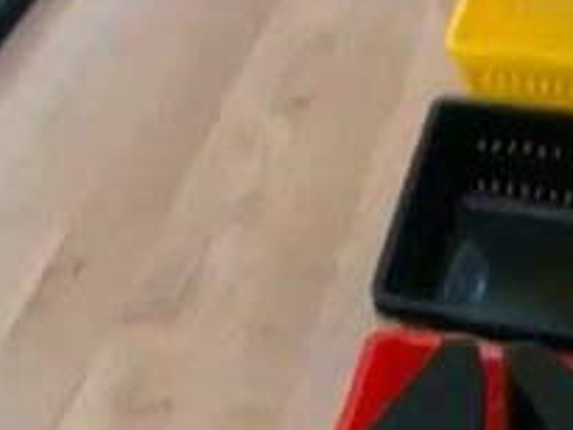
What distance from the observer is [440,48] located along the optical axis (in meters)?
0.517

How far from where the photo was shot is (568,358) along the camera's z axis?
332mm

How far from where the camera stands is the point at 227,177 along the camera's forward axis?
1.571ft

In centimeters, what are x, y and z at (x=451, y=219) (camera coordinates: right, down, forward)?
(7.9, 0.2, 42.1)

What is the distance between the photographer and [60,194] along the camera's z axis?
1.614ft

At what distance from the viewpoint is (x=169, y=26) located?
0.571 meters

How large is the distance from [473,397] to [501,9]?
429mm

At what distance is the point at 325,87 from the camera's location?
1.678ft

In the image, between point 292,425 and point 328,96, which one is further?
point 328,96

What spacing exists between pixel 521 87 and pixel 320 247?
0.123m

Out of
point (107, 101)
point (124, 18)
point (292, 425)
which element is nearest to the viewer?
point (292, 425)

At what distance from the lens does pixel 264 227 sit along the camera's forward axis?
1.486 ft

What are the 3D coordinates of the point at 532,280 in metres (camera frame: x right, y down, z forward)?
(0.112, 0.030, 0.398)

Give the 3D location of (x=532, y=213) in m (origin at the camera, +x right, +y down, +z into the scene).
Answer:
(0.118, -0.001, 0.420)

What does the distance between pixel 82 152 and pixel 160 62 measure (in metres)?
0.077

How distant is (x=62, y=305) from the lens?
1.457 ft

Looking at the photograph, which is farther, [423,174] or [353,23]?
[353,23]

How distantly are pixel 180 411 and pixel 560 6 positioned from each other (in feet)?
0.970

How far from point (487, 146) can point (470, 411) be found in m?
0.334

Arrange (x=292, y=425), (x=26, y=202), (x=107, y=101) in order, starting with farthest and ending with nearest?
(x=107, y=101) → (x=26, y=202) → (x=292, y=425)

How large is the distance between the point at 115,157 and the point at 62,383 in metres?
0.137

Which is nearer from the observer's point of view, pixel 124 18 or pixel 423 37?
pixel 423 37

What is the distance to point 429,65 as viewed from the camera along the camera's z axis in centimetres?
50.9
